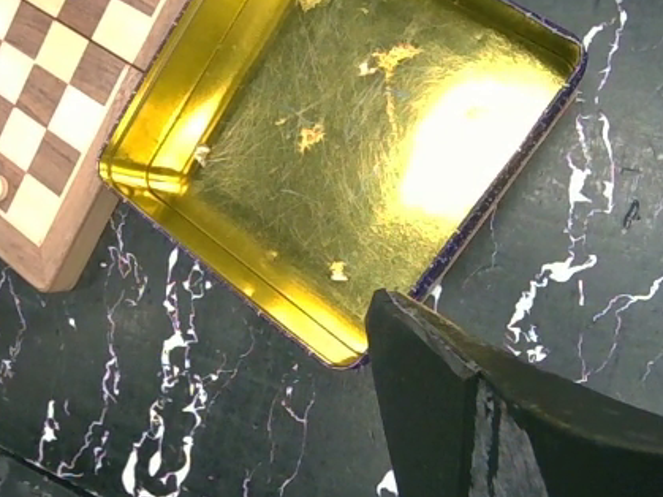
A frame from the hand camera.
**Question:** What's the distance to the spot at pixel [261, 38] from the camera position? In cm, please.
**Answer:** 36.8

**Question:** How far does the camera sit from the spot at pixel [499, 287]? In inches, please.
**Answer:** 13.4

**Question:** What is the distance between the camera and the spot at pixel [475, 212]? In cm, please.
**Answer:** 29.8

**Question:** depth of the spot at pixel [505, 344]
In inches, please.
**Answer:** 13.4

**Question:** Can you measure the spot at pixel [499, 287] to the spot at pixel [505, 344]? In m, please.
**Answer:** 0.027

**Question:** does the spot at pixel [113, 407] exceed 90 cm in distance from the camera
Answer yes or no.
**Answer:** No

